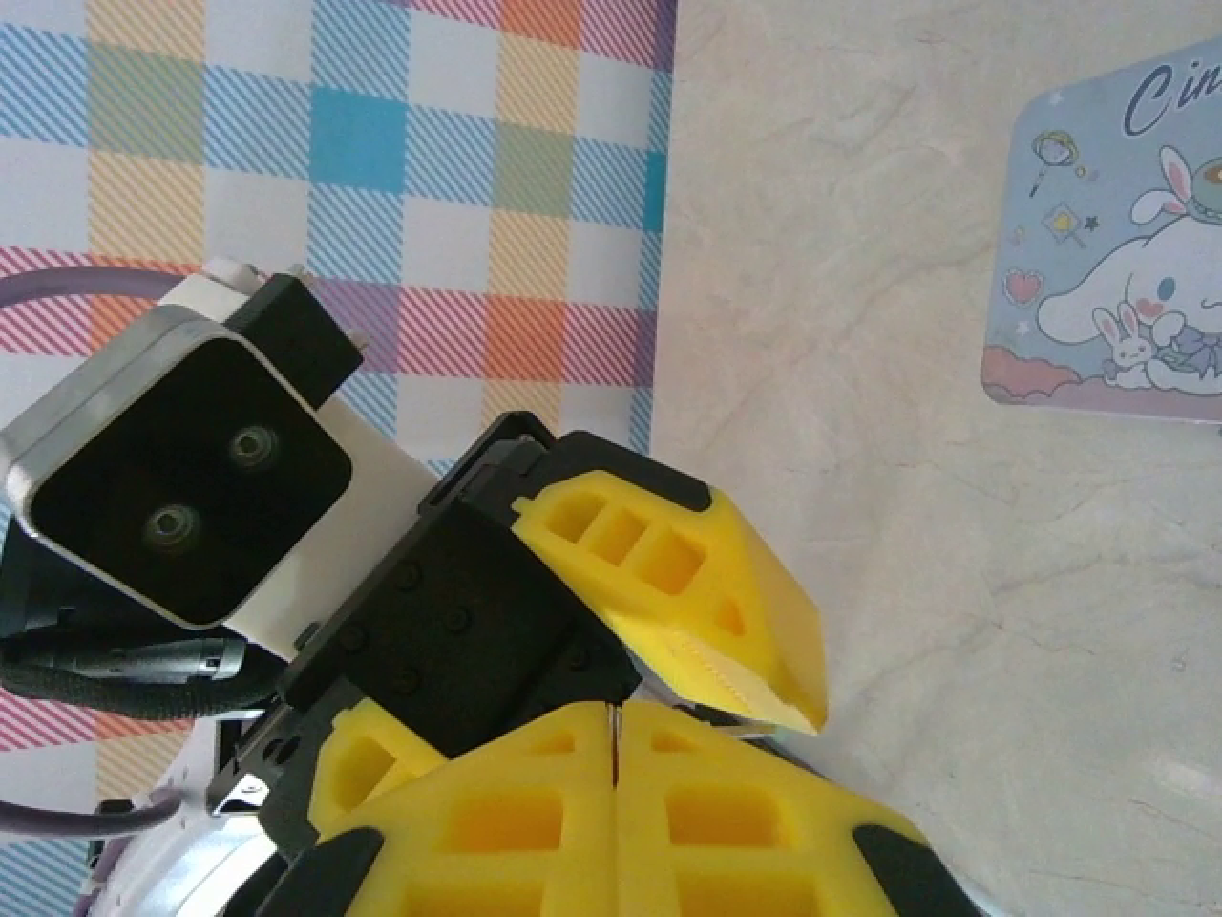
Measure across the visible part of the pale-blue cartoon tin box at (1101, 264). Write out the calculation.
Physical size ≈ 12.7 cm
Edge pixels: (1101, 79), (1101, 409)
Apparent size = 409 − 79 = 330 px
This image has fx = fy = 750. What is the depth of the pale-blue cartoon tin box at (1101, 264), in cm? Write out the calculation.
Depth = focal length × physical size ÷ apparent size = 750 × 12.7 ÷ 330 = 28.9 cm
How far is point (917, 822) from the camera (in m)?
0.457
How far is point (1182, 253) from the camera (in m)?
0.260
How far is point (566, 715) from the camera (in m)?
0.086
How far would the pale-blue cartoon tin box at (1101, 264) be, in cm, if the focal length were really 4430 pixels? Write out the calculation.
Depth = focal length × physical size ÷ apparent size = 4430 × 12.7 ÷ 330 = 170.5 cm
